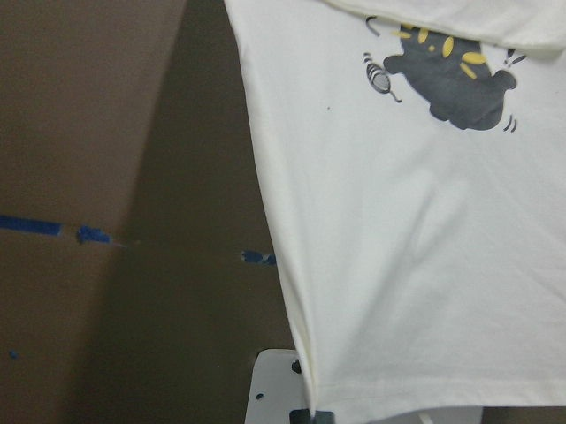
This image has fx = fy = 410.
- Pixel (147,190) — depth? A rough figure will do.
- 34cm
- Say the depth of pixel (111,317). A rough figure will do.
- 33cm
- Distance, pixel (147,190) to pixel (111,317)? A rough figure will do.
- 11cm
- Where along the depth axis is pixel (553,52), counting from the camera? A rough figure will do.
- 38cm
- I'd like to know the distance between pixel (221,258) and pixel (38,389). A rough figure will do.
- 17cm
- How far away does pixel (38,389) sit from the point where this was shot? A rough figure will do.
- 32cm
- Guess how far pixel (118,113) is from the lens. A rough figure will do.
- 33cm
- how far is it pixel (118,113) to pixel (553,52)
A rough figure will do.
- 39cm
